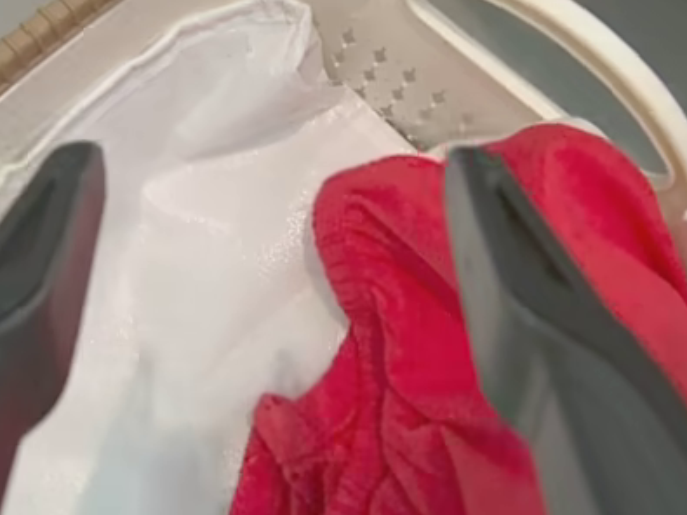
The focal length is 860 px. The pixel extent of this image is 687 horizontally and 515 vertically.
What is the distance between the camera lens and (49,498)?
0.29 meters

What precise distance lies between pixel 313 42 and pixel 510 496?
0.15 meters

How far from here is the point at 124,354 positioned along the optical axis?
311mm

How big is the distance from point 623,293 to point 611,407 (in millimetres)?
168

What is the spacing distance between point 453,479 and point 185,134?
0.479 feet

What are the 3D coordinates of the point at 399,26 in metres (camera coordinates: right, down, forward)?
(0.019, -0.075, 0.269)

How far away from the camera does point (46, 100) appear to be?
0.25m

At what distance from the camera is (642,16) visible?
43.6 centimetres

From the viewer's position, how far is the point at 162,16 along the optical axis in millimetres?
259

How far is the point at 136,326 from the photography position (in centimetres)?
31.4

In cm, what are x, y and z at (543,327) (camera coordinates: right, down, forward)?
(1.9, 0.6, 8.5)

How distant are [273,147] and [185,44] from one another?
62mm

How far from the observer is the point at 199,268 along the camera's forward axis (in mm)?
322

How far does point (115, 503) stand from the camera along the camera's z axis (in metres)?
0.30

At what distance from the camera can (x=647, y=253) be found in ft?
0.83

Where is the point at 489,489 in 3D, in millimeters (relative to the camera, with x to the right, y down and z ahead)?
(40, 62, 251)
